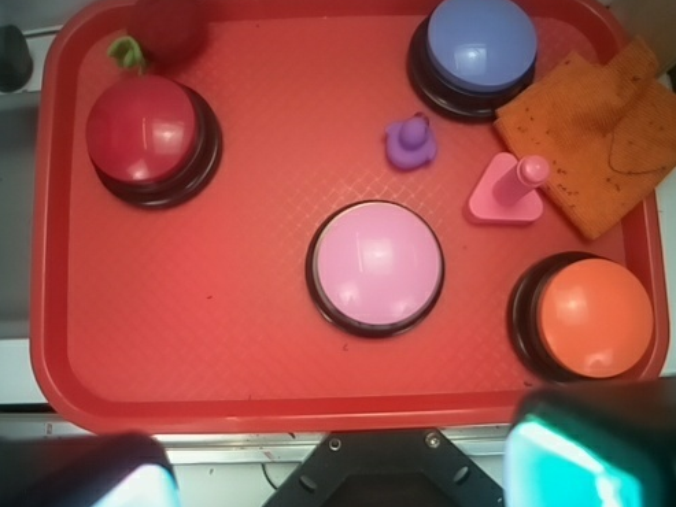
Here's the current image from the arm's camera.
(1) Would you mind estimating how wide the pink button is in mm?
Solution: 80
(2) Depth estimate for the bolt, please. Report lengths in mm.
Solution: 262
